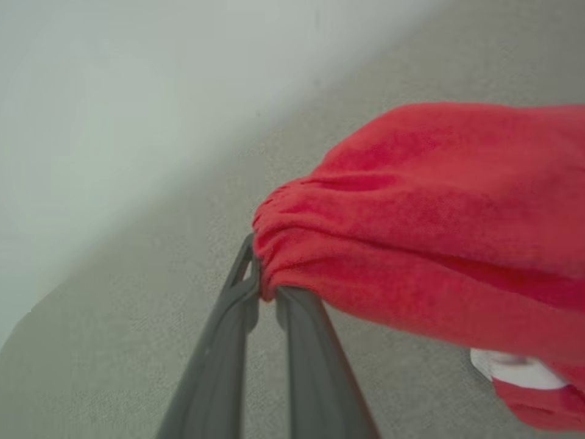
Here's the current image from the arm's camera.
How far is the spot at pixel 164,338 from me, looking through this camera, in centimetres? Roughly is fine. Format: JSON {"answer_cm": 26}
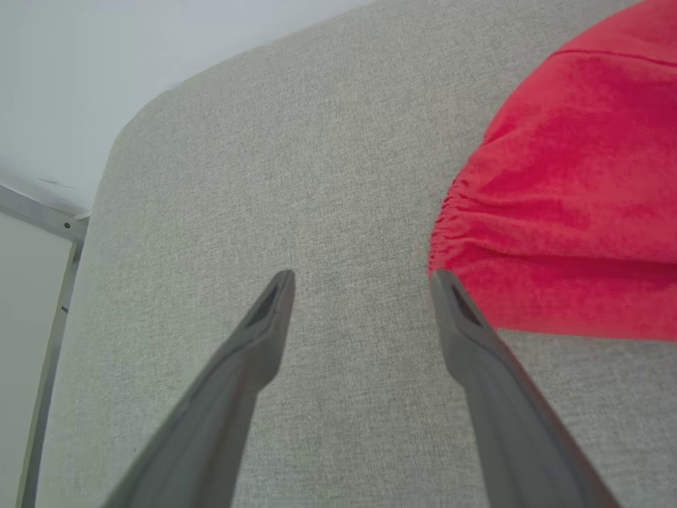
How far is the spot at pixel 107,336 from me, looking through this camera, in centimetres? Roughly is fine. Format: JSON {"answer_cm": 24}
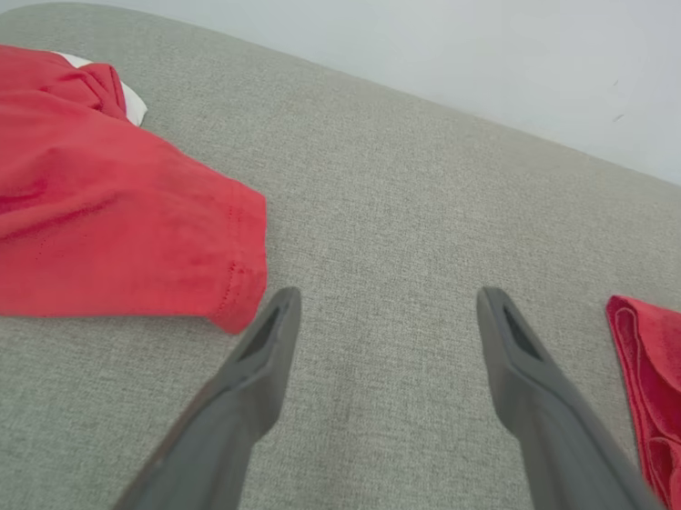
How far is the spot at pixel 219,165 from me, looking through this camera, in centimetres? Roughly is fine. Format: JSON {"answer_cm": 26}
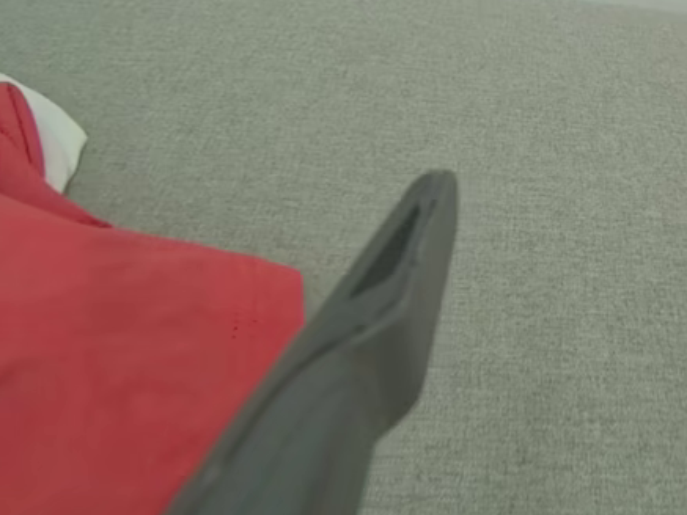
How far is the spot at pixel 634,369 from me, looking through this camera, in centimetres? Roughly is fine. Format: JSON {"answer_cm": 22}
